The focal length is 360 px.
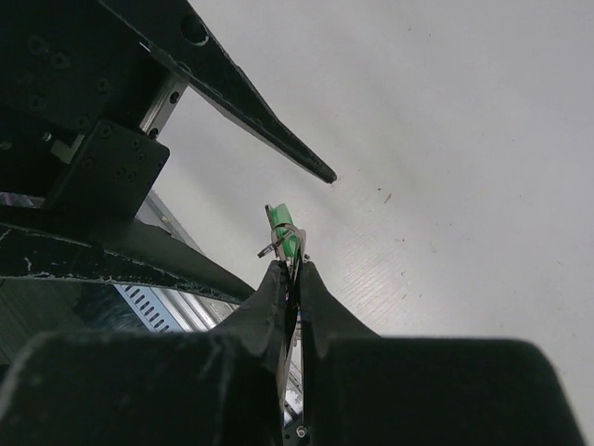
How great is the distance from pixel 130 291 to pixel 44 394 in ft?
1.687

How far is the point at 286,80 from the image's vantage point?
1.561 ft

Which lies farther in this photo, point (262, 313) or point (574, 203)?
point (574, 203)

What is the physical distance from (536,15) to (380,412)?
58.6cm

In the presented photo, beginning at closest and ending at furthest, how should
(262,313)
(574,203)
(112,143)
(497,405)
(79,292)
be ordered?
(497,405), (262,313), (112,143), (574,203), (79,292)

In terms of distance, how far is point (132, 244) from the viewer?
137 millimetres

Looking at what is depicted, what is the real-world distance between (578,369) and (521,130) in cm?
30.7

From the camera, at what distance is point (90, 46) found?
0.384 ft

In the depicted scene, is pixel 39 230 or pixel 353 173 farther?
pixel 353 173

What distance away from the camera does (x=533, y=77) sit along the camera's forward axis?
17.80 inches

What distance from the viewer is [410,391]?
1.23 inches

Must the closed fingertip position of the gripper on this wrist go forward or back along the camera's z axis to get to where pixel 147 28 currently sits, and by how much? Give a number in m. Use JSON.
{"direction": "back", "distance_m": 0.043}

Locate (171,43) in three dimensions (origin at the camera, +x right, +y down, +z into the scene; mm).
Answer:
(-40, -57, 111)

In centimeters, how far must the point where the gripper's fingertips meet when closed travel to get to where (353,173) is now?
33.8

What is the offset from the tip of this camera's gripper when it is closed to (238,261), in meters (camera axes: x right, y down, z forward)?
(-0.077, 0.030, 0.330)

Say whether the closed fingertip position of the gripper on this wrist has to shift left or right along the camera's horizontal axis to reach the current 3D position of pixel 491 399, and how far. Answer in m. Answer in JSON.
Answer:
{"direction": "right", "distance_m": 0.018}

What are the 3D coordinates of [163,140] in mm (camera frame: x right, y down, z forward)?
(-182, -115, 488)

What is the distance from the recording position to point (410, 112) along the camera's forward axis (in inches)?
18.24

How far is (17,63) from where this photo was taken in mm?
102

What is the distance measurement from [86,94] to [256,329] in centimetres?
10.6

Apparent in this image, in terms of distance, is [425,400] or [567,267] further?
[567,267]

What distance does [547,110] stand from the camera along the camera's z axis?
0.451 metres

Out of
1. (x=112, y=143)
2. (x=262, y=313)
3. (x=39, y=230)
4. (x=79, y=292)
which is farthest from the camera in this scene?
(x=79, y=292)

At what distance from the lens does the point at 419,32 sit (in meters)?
0.463

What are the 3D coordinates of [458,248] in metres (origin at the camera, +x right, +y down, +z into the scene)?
(0.203, 0.029, 0.458)

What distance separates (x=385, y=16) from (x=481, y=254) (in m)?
0.331

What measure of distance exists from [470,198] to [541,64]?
191 millimetres
